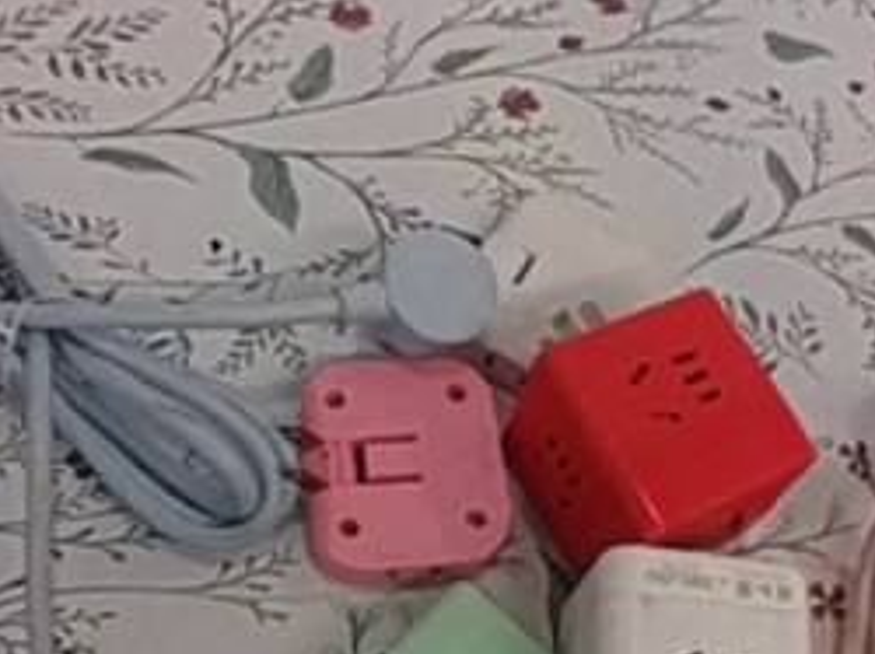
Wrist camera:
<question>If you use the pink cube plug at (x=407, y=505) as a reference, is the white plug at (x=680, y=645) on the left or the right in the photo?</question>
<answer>right</answer>
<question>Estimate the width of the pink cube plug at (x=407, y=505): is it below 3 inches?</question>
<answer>Yes.</answer>
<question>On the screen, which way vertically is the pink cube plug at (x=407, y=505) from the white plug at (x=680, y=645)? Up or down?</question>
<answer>up</answer>
